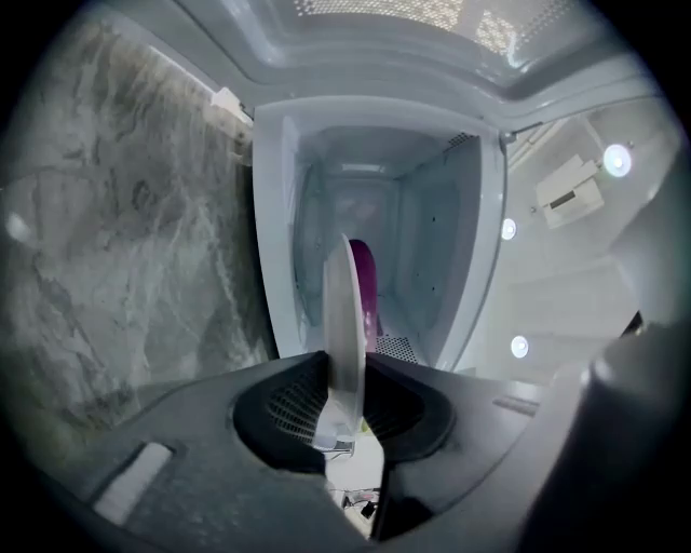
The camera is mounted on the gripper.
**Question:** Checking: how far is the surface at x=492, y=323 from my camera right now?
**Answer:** It's 355.1 cm away.

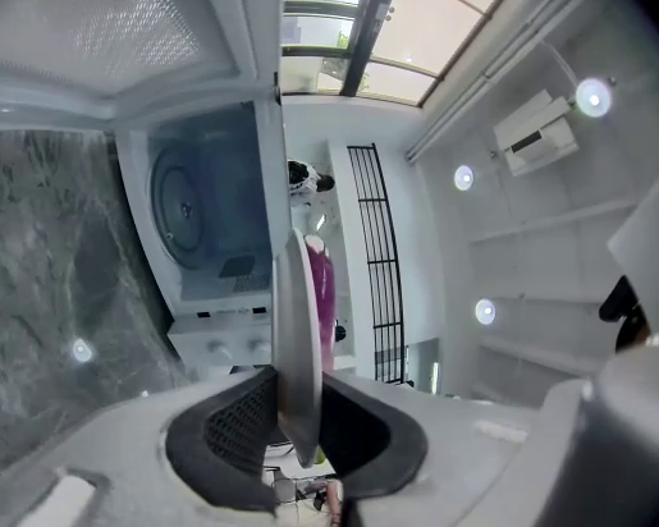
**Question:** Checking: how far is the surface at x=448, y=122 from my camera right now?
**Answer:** It's 346.3 cm away.

